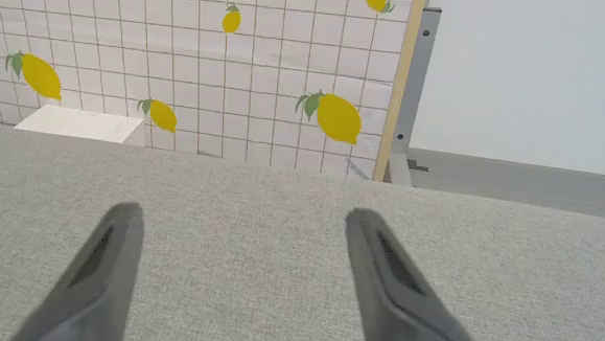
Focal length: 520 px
The depth of point (93,285) is 9 centimeters.
The camera sees point (145,110) at a depth of 96 centimeters.
The camera sees point (157,189) at a depth of 38 centimeters.
Ranking point (133,55) and point (77,225) by depth, the farther comes out as point (133,55).
Point (35,96) lies at roughly 97 centimeters from the camera.
The distance from the camera to point (39,26) is 90 centimeters.
